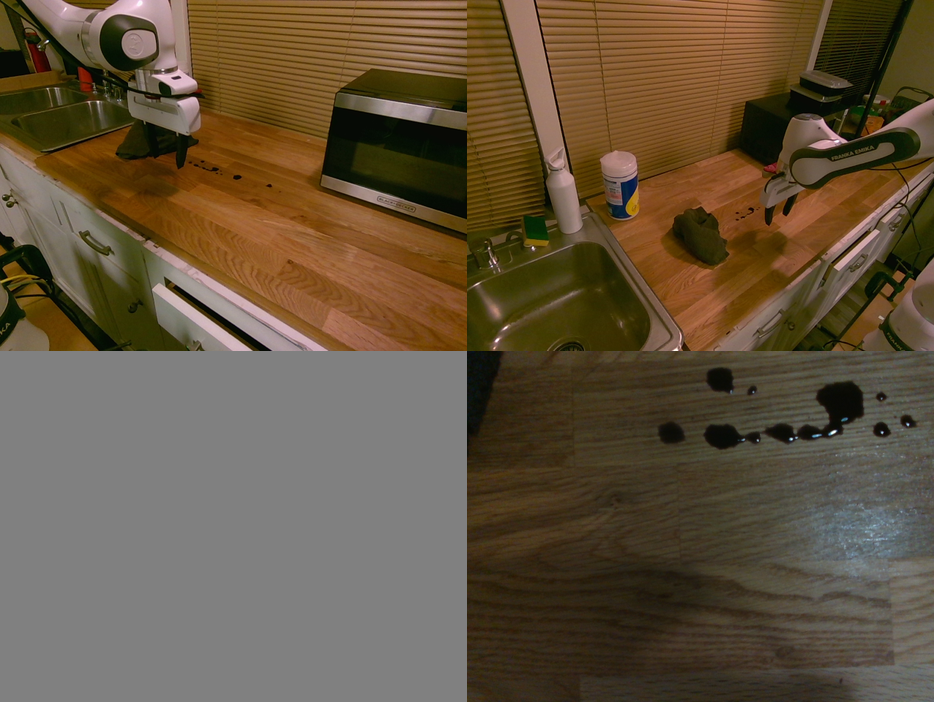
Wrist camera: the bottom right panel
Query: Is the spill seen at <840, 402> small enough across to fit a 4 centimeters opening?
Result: yes
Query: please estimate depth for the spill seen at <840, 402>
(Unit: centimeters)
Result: 20.8 centimeters
